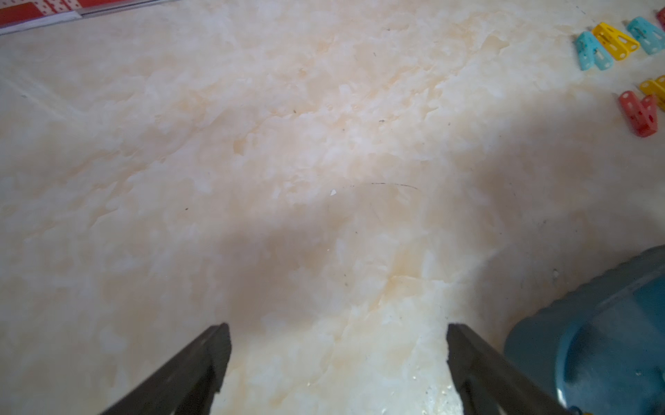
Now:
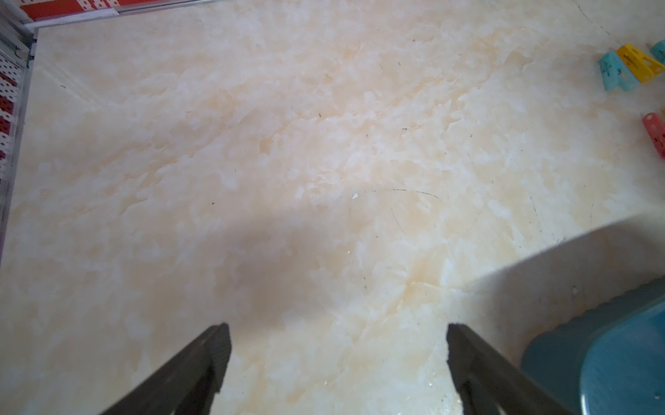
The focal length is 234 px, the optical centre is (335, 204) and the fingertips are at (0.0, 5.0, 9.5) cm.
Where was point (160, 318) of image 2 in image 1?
[136, 331]
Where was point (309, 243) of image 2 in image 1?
[288, 243]
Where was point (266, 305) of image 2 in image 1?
[246, 310]
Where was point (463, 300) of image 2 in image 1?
[445, 290]
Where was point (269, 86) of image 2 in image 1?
[241, 84]
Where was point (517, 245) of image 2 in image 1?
[498, 232]
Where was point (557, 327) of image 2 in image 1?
[539, 312]
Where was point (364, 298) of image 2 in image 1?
[346, 296]
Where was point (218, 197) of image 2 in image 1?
[192, 202]
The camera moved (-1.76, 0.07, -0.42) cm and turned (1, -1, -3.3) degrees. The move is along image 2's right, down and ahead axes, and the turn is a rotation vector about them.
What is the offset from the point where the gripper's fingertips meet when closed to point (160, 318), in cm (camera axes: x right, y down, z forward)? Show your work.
Same point in image 1: (136, 331)
Lens distortion: small
With the camera's turn undone = (136, 331) rotated by (-1, 1, 3.3) degrees = (134, 323)
Disparity in x = 134 − 160 = -26 px
Pixels from centre = 134 − 335 = -201 px
Depth = (focal length × move right − pixels from centre × move ahead) ÷ disparity = (234 × (-1.76) − (-201) × (-0.42)) ÷ (-26) = (-411.84 − 84.42) ÷ (-26) = -496.26 ÷ (-26) = 19.1 cm
Right of the camera ≈ -14.3 cm
Down from the camera ≈ 8.8 cm
From the fingertips = (right, down, depth) − fingertips = (-14.3, 8.8, 19.1) − (0.0, 5.0, 9.5) = (-14.3, 3.8, 9.6) cm
Between the fingers? no
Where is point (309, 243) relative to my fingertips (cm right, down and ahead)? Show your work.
Same point in image 1: (288, 243)
Lens distortion: small
With the camera's turn undone = (288, 243) rotated by (-1, 1, 3.3) degrees = (290, 244)
Disparity in x = 290 − 309 = -19 px
Pixels from centre = 290 − 335 = -45 px
Depth = (focal length × move right − pixels from centre × move ahead) ÷ disparity = (234 × (-1.76) − (-45) × (-0.42)) ÷ (-19) = (-411.84 − 18.9) ÷ (-19) = -430.74 ÷ (-19) = 22.7 cm
Right of the camera ≈ -2.5 cm
Down from the camera ≈ 3.5 cm
From the fingertips = (right, down, depth) − fingertips = (-2.5, 3.5, 22.7) − (0.0, 5.0, 9.5) = (-2.5, -1.5, 13.2) cm
Between the fingers? no
